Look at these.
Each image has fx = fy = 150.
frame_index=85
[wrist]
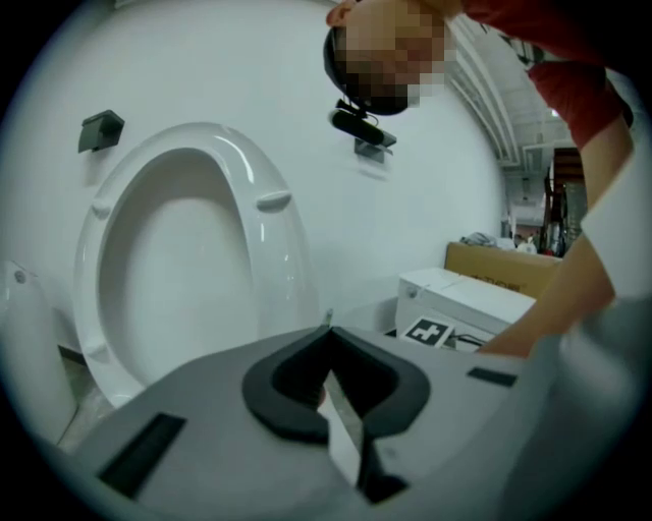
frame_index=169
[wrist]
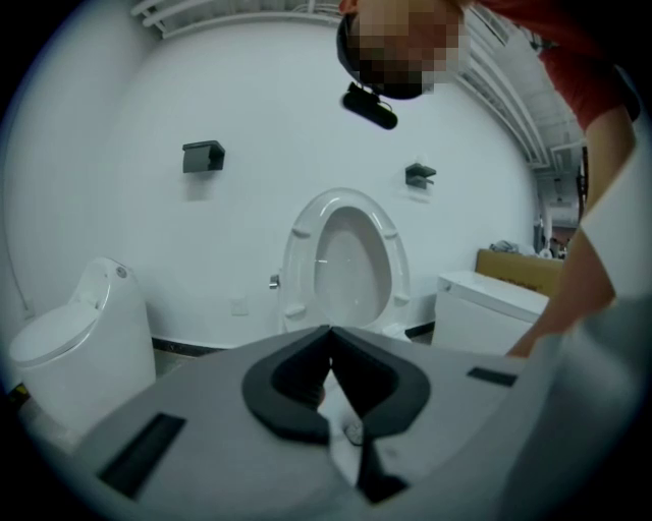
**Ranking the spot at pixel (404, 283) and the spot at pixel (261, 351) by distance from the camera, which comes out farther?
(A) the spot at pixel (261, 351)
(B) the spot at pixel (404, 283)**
(B) the spot at pixel (404, 283)

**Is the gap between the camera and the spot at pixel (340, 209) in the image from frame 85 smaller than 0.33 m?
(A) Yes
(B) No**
(B) No

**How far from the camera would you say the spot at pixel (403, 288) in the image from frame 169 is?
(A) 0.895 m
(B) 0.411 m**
(B) 0.411 m

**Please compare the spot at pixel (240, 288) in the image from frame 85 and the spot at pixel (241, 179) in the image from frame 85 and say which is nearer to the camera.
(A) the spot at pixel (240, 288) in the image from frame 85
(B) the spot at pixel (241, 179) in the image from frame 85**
(B) the spot at pixel (241, 179) in the image from frame 85

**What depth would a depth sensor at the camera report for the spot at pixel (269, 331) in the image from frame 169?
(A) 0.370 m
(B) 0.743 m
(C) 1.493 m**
(B) 0.743 m

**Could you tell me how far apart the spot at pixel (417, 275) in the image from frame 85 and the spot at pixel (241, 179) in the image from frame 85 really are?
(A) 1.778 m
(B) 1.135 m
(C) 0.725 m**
(C) 0.725 m

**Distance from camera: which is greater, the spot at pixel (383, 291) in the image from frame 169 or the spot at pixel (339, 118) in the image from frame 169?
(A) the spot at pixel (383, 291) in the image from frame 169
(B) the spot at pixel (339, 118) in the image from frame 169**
(B) the spot at pixel (339, 118) in the image from frame 169

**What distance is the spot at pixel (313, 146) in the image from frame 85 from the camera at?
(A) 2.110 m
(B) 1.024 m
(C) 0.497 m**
(C) 0.497 m

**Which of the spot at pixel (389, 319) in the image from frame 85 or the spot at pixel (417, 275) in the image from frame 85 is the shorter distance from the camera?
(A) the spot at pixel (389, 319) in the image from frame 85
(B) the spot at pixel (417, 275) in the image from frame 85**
(B) the spot at pixel (417, 275) in the image from frame 85

